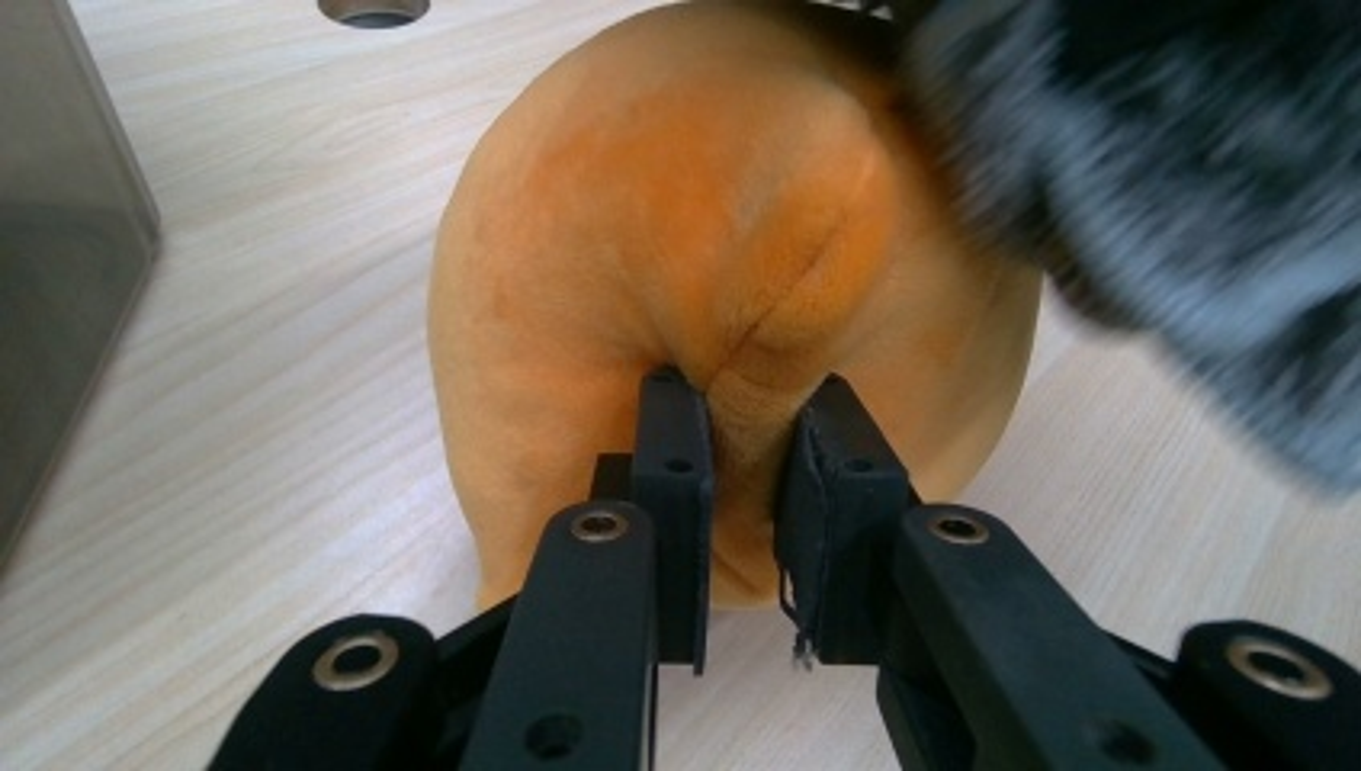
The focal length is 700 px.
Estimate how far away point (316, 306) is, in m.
0.217
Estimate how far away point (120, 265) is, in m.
0.200
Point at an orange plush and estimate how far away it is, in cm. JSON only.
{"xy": [701, 226], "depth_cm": 8.6}
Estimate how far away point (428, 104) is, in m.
0.284
